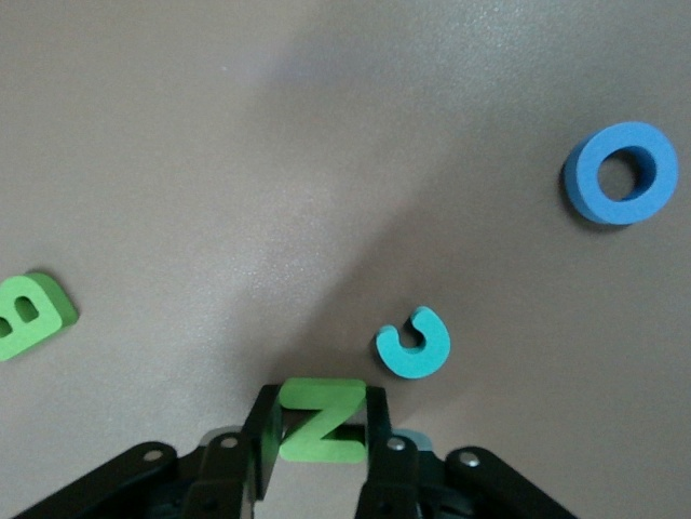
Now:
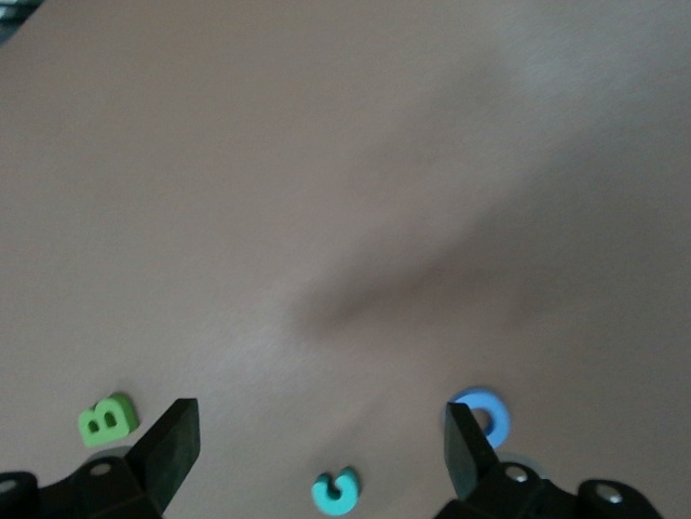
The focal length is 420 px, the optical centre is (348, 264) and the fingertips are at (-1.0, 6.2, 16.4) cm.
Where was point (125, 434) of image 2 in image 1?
[57, 328]
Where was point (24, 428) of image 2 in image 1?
out of view
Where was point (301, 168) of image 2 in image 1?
out of view
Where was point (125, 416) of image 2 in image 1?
[51, 300]
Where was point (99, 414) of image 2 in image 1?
[7, 301]
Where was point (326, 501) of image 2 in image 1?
[403, 355]
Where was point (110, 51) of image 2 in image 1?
out of view
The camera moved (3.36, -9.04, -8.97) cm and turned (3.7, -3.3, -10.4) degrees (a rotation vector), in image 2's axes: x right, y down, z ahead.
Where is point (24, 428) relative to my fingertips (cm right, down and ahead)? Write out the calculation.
In image 1: out of view, so can't triangulate
Estimated depth ~ 26.3 cm
Right of the camera ~ -20.6 cm
Down from the camera ~ 10.4 cm
From the fingertips = (right, down, depth) - fingertips = (-20.6, 10.4, 26.3) - (-1.0, 6.2, 16.4) = (-19.6, 4.2, 9.9) cm
Between the fingers? no
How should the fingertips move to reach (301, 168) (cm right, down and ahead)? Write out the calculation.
In image 1: out of view, so can't triangulate
Estimated depth ~ 23.4 cm
Right of the camera = (x - centre x) * depth / focal length = (301 - 348) * 23.4 / 420 = -2.6 cm
Down from the camera = (y - centre y) * depth / focal length = (168 - 264) * 23.4 / 420 = -5.3 cm
From the fingertips = (right, down, depth) - fingertips = (-2.6, -5.3, 23.4) - (-1.0, 6.2, 16.4) = (-1.6, -11.5, 7.0) cm
Between the fingers? no
